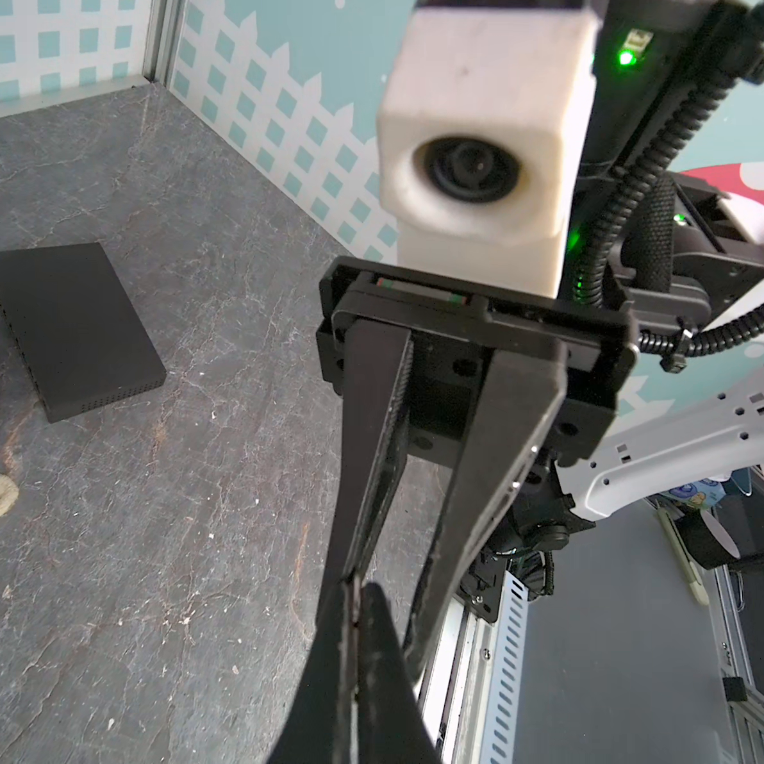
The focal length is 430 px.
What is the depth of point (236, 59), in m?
0.662
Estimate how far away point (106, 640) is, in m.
0.319
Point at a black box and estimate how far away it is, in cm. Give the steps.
Location: (85, 345)
Endpoints: (43, 248), (110, 402)
Size in the image = √((110 - 43)² + (402 - 248)²) = 168 px
Actual size ≈ 16.2 cm
Distance from the camera = focal length · actual size / size in the image = 430 · 16.2 / 168 = 41.5 cm
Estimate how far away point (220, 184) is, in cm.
63.1
